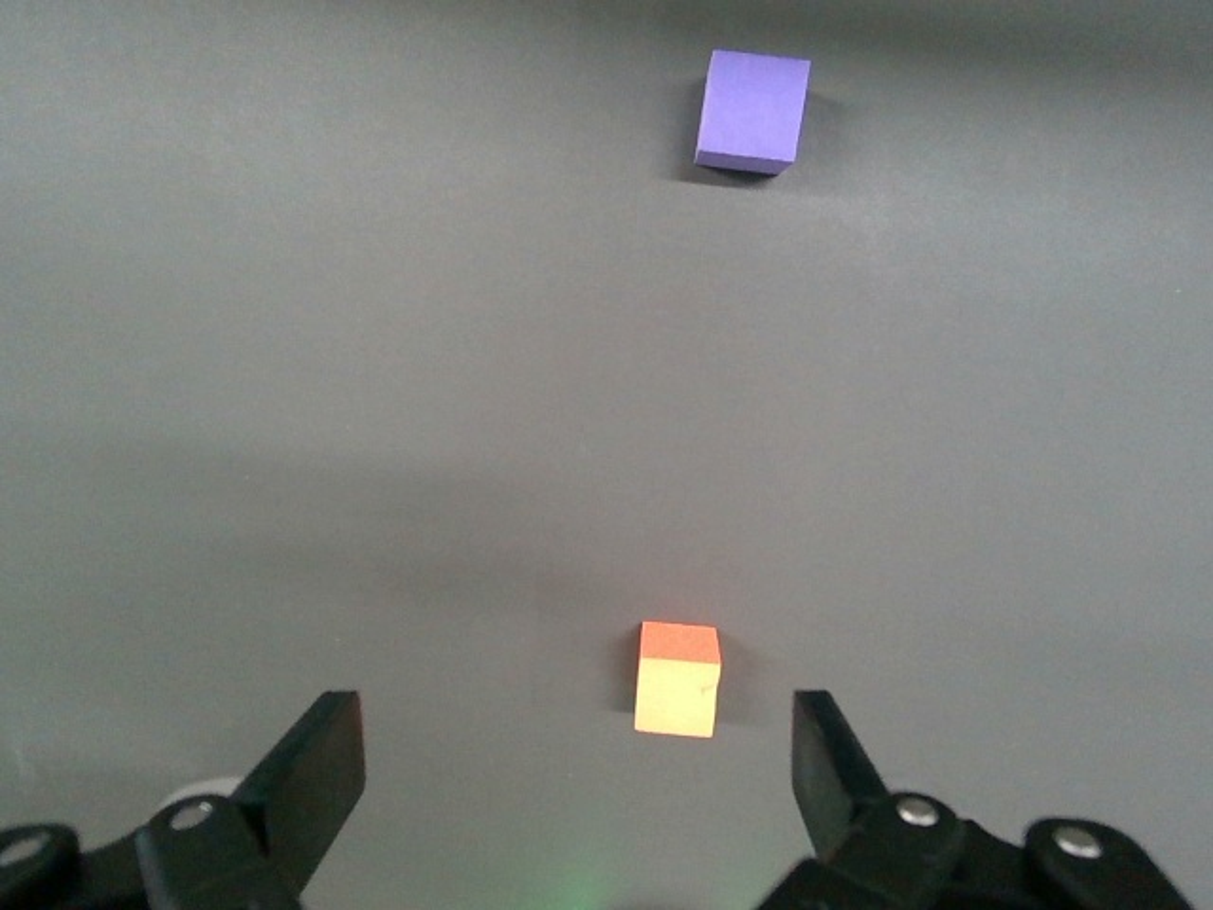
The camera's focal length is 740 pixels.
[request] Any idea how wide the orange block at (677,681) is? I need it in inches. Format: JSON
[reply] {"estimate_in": 2.4}
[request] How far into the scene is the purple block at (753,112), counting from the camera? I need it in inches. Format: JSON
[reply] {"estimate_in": 18.3}
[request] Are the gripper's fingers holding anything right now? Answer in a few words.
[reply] No, they're empty.
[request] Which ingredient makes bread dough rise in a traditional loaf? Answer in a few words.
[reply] Yeast.
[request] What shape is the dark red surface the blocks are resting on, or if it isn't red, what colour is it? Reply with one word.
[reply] Grey
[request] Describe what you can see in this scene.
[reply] Two cube-shaped blocks sit apart on a plain grey surface, a purple one near the top and an orange and yellow one lower down. Two black gripper fingers reach in from the bottom corners, with the lower block in the space between and just ahead of them.
